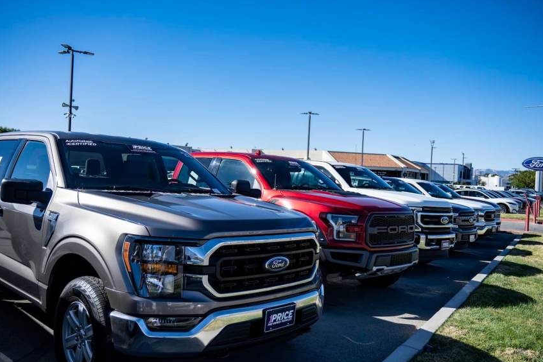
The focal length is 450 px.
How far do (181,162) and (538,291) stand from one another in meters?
5.85

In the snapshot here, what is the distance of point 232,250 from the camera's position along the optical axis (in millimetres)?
3130

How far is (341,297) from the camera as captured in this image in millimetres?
6763

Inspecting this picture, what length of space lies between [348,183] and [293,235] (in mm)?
6748

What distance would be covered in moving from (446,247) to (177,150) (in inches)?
227

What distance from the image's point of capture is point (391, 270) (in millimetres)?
6266

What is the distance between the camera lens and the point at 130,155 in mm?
4564

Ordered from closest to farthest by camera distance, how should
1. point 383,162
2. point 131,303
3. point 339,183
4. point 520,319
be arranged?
point 131,303
point 520,319
point 339,183
point 383,162

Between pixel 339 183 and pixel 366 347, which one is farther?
pixel 339 183

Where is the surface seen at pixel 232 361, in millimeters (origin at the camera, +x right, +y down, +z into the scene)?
(-356, 1651, 4148)

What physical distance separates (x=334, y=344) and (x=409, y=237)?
2584 millimetres

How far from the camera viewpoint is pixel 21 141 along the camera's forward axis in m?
4.81

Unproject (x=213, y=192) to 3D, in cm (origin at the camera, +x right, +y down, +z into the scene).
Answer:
(-59, 12, 458)

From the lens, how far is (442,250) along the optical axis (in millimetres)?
8453

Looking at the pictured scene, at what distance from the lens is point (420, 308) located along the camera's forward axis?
252 inches

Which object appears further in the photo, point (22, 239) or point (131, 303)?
point (22, 239)

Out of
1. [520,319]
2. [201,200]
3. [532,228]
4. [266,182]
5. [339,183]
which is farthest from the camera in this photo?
[532,228]

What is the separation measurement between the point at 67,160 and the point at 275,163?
3.99 meters

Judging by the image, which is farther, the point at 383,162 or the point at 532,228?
the point at 383,162

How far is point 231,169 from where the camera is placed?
7.64 metres

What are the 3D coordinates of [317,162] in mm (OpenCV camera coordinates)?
(1076, -428, 10629)

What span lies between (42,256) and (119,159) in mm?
1191

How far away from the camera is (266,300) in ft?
10.7
